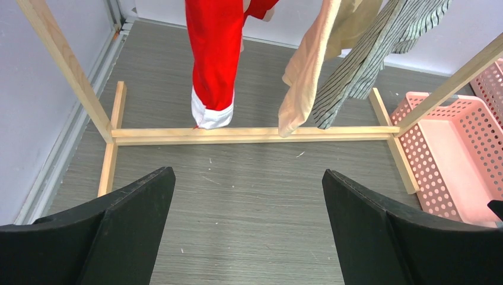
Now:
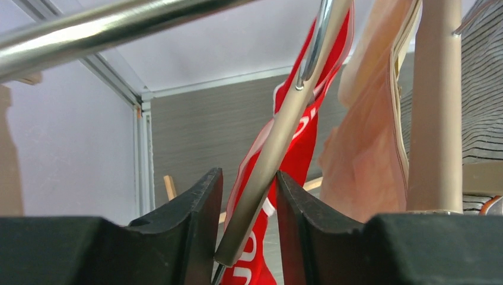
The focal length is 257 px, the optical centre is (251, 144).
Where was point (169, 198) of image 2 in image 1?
[115, 102]
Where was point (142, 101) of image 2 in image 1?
[124, 22]
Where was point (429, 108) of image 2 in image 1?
out of view
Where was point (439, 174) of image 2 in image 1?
out of view
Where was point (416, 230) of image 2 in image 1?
on the gripper
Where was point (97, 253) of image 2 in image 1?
on the gripper
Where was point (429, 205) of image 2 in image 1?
out of view
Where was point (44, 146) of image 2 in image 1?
out of view
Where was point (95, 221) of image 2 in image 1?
on the gripper
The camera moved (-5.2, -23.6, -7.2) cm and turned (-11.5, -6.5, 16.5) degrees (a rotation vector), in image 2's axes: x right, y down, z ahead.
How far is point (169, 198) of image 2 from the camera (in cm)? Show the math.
Same point in image 1: (115, 102)
Lens distortion: small
Without the rotation = (115, 102) rotated by (11.5, 6.5, -16.5) degrees = (132, 88)
Parallax in y = 88 - 198 = -110 px
Pixels from centre = 88 - 144 = -56 px
Depth = (focal length · move down - pixels from centre · move ahead) / parallax = (257 · (-23.6) - (-56) · (-7.2)) / (-110) = (-6065.2 - 403.2) / (-110) = -6468.4 / (-110) = 58.8 cm
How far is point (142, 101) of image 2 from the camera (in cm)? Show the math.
Same point in image 1: (124, 22)
Lens distortion: small
Without the rotation = (124, 22) rotated by (11.5, 6.5, -16.5) degrees = (109, 3)
Parallax in y = 3 - 101 = -98 px
Pixels from centre = 3 - 144 = -141 px
Depth = (focal length · move down - pixels from centre · move ahead) / parallax = (257 · (-23.6) - (-141) · (-7.2)) / (-98) = (-6065.2 - 1015.2) / (-98) = -7080.4 / (-98) = 72.2 cm
